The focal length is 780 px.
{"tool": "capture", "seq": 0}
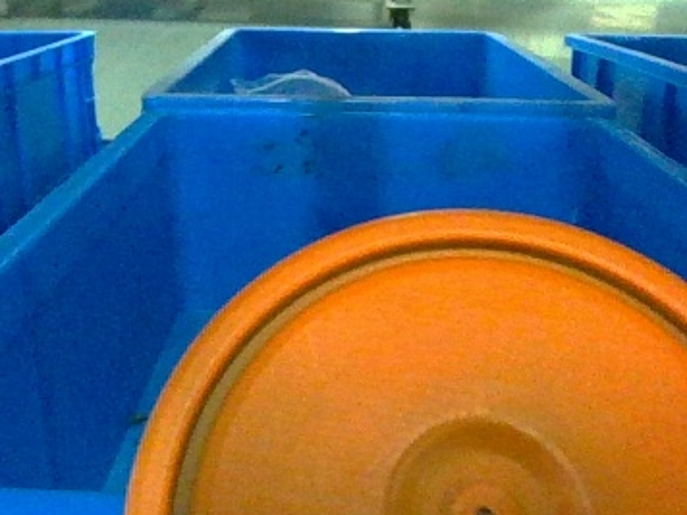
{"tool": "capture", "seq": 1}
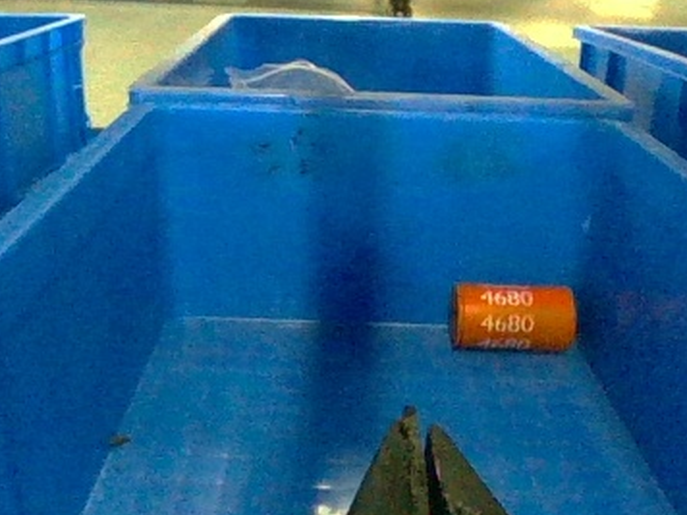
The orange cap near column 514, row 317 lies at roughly 522 millimetres from the camera.
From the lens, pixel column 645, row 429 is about 439 millimetres away.
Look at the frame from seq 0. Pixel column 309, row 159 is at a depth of 559 millimetres.
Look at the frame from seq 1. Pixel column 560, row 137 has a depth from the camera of 522 millimetres.
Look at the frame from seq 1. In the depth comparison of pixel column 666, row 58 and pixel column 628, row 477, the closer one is pixel column 628, row 477.
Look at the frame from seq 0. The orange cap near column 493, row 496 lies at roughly 81 millimetres from the camera.
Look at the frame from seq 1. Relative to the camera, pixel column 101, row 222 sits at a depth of 397 millimetres.
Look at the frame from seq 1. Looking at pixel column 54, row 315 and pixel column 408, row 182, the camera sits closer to pixel column 54, row 315.
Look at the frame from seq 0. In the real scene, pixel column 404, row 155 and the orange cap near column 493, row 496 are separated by 491 millimetres, point to point.
